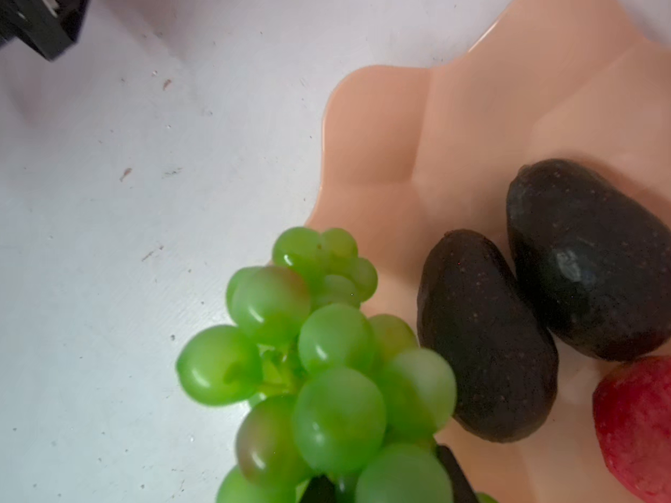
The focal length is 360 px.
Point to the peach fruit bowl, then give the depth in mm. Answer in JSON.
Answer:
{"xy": [612, 80], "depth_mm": 144}

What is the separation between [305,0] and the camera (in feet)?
0.794

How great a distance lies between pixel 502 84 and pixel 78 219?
0.928 feet

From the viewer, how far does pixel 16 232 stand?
294mm

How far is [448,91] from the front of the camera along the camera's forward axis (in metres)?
0.163

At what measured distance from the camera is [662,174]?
148mm

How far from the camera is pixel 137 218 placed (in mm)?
265

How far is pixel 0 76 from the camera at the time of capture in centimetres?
31.1

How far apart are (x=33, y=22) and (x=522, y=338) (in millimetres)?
257

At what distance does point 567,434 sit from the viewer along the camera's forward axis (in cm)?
16.4

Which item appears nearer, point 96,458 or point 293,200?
point 293,200

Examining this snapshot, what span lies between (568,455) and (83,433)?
0.296 m

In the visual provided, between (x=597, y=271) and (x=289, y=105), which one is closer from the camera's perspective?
(x=597, y=271)

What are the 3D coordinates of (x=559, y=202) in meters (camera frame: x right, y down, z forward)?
(0.094, -0.019, 0.139)

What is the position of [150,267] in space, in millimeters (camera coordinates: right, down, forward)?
(-118, 10, 259)

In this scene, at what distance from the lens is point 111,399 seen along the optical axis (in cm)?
25.9

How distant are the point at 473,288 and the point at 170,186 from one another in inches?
8.18
